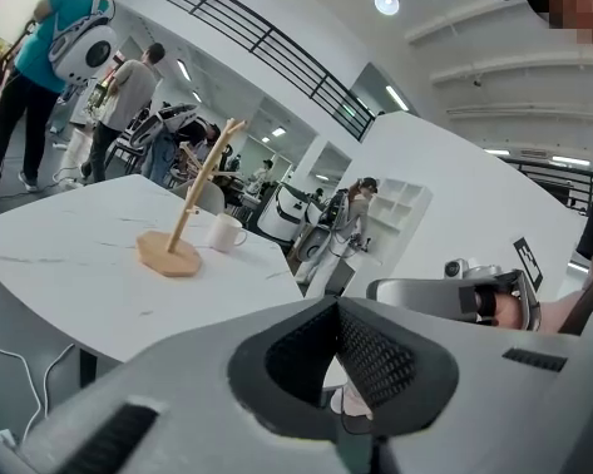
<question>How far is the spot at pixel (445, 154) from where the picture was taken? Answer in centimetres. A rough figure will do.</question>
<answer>approximately 189 centimetres</answer>
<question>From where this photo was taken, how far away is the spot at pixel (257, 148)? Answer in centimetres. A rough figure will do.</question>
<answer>approximately 473 centimetres</answer>
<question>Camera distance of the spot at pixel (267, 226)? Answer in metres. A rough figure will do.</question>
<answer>approximately 3.09 metres</answer>
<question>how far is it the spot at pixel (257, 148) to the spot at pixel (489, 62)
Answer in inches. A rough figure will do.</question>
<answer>approximately 242 inches</answer>
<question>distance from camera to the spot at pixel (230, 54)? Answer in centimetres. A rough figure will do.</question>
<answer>approximately 246 centimetres</answer>
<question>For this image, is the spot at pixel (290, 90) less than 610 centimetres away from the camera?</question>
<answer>yes</answer>
